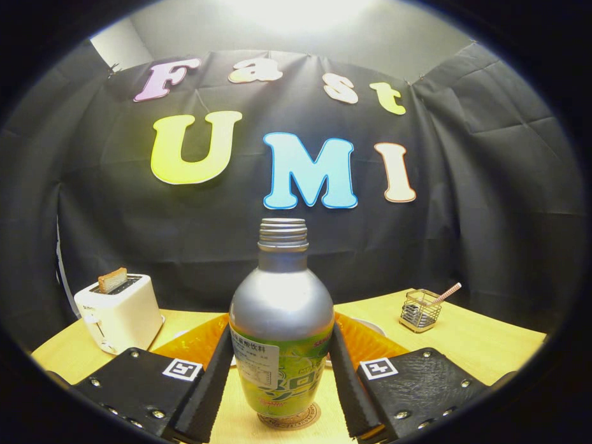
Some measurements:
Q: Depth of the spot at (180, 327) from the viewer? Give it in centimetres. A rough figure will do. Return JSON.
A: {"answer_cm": 40}
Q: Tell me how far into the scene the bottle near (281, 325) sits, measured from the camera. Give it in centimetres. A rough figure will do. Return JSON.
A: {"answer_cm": 9}
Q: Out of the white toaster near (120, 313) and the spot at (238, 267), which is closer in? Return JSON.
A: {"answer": "white toaster near (120, 313)"}
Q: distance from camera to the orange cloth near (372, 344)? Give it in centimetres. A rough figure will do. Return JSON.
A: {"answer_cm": 9}
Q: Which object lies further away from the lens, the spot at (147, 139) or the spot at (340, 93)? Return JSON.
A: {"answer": "spot at (340, 93)"}
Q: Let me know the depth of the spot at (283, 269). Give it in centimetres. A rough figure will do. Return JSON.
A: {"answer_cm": 10}
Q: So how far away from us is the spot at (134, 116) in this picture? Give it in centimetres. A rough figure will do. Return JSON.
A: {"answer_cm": 50}
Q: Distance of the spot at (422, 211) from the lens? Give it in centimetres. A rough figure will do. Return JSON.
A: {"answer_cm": 79}
